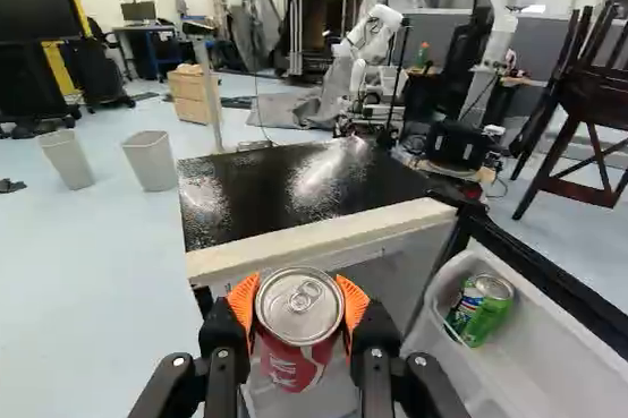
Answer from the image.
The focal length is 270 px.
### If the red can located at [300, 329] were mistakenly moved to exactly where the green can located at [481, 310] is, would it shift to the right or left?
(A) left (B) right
B

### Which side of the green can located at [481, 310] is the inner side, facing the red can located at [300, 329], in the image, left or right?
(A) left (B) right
A

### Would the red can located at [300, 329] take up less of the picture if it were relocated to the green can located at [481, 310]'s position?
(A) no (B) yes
B

